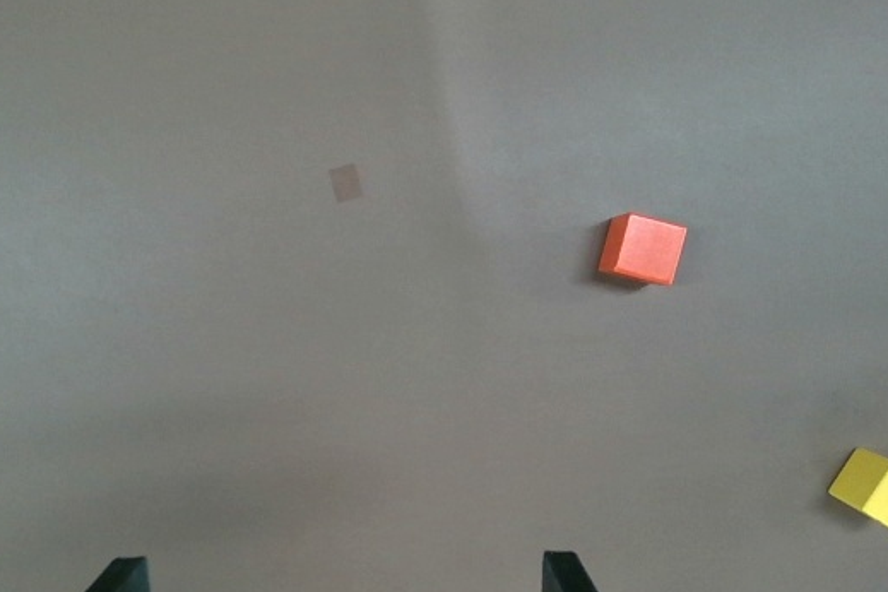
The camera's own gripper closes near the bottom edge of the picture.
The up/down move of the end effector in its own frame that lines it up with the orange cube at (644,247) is 8.5 centimetres up.
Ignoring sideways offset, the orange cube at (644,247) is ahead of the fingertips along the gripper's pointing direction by 38.6 centimetres.
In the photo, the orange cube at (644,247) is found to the right of the gripper.
